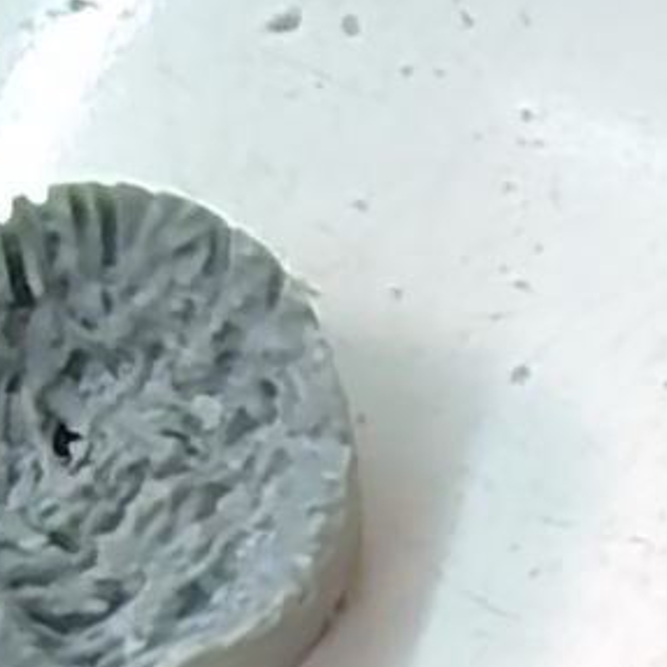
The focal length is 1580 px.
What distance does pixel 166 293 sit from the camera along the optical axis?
167 millimetres

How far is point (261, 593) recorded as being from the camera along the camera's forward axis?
0.164 metres

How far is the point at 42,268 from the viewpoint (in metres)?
0.166

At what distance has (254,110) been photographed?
7.77 inches

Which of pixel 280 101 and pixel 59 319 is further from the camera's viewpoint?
pixel 280 101

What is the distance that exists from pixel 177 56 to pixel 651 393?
0.072m

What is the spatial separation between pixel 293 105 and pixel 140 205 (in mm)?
41

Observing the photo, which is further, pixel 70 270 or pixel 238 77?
pixel 238 77

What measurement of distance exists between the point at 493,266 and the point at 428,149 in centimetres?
1.7

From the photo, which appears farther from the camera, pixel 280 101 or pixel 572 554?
pixel 280 101

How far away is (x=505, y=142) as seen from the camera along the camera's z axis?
7.73 inches

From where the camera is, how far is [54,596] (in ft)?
0.543

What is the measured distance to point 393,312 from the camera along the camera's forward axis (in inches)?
7.37

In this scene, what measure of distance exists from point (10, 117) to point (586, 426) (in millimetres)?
78

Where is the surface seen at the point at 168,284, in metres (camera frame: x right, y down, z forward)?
(-0.017, -0.005, 0.167)

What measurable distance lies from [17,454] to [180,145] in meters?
0.045

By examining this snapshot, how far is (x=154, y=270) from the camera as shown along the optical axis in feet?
0.546

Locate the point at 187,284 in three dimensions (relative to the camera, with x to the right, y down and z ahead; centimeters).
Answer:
(-1.5, -0.5, 16.6)

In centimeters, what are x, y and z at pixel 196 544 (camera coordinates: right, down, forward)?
(-1.4, 2.2, 16.8)

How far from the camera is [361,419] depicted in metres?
0.182

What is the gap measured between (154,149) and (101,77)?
0.013m
